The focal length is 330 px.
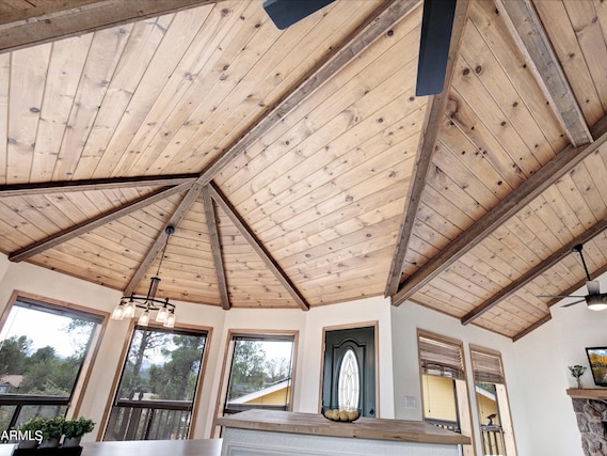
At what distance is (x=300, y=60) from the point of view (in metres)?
2.12

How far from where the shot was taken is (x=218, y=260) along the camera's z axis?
13.9ft

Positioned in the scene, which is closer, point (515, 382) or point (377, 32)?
point (377, 32)

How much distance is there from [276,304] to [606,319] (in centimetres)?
476

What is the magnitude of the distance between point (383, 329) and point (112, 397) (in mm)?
3389

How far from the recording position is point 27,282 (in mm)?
3702

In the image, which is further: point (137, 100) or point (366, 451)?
point (137, 100)

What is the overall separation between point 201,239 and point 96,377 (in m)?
2.09

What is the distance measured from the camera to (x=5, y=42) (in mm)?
1523

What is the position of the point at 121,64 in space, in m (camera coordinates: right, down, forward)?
(-0.98, -0.88, 1.80)

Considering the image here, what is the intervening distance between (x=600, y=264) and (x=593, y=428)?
89.8 inches

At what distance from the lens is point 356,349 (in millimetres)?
4020

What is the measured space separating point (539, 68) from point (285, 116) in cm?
181

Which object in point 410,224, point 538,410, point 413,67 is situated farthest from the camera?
point 538,410

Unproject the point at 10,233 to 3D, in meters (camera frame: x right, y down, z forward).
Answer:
(-2.89, 0.05, 3.32)

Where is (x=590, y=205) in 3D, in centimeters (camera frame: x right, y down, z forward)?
(322, -25, 366)

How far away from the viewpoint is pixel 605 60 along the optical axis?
2328 mm

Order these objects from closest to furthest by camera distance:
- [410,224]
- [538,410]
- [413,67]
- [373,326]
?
1. [413,67]
2. [410,224]
3. [373,326]
4. [538,410]

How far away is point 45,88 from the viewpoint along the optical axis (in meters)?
1.87

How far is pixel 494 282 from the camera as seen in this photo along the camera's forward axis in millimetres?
4485

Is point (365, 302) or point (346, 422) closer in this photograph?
point (346, 422)

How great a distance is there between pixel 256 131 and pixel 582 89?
252 centimetres

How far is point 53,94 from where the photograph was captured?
1.92 metres
